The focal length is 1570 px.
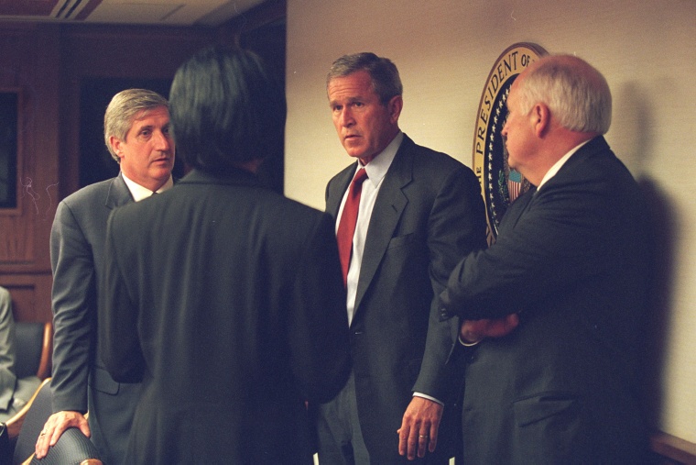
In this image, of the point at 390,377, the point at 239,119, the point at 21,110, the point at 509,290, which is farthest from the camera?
the point at 21,110

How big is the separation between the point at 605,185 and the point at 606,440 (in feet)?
1.92

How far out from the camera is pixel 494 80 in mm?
5491

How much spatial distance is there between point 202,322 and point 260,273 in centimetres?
14

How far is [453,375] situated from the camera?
434cm

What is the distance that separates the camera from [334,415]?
4724 millimetres

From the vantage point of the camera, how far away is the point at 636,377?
3725mm

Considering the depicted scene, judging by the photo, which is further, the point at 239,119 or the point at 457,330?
the point at 457,330

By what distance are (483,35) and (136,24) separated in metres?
7.60

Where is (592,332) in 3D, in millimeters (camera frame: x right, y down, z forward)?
(558, 227, 3580)

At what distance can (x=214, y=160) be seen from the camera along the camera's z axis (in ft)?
8.81

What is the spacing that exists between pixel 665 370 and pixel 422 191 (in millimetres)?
910

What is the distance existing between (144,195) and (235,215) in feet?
6.26

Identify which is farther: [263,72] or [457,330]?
[457,330]

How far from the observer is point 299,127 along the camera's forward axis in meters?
9.73

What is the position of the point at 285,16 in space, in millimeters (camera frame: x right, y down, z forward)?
(-422, -1452, 10568)

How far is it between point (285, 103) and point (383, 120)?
205 centimetres

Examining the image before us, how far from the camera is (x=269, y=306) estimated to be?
105 inches

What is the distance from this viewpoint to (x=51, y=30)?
1254 centimetres

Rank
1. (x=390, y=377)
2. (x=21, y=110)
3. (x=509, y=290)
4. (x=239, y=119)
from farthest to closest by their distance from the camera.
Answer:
(x=21, y=110) → (x=390, y=377) → (x=509, y=290) → (x=239, y=119)

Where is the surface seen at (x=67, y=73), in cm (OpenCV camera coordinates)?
(-230, -130, 1288)

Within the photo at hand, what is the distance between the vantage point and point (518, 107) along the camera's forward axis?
12.5ft
